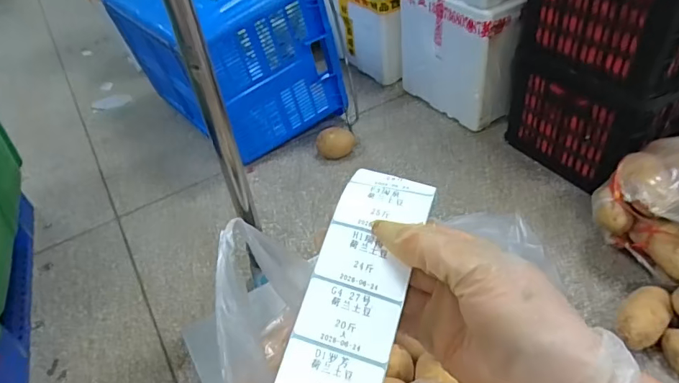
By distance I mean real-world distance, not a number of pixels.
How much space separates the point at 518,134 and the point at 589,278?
443 mm

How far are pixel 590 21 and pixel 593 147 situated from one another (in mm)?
274

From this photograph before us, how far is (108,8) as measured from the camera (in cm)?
134.4

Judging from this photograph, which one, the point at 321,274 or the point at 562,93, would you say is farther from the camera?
the point at 562,93

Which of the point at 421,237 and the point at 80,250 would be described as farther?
the point at 80,250

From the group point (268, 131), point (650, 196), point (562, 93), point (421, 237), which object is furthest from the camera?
point (268, 131)

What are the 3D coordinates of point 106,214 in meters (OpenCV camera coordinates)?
(-0.609, 0.061, 1.200)

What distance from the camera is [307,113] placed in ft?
4.304

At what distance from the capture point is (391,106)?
1.453 m

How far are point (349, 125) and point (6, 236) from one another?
861 millimetres

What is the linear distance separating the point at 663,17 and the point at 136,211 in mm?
1226

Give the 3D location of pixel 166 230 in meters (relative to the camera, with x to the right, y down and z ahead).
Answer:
(-0.424, 0.094, 1.129)

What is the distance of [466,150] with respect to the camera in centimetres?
126.1

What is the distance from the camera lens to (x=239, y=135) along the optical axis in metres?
1.241

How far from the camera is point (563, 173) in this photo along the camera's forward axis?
1.133 meters

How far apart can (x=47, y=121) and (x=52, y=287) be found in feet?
2.790

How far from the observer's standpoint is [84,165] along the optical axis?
137.0 centimetres

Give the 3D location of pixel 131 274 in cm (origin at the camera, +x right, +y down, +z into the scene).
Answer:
(-46.5, 18.6, 103.1)

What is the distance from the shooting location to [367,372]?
9.06 inches

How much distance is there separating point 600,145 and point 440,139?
0.413 m

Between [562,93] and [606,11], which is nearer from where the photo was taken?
[606,11]

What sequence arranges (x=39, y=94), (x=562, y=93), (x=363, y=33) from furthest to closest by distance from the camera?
(x=39, y=94) → (x=363, y=33) → (x=562, y=93)

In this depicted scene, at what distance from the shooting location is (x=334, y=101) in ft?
4.418
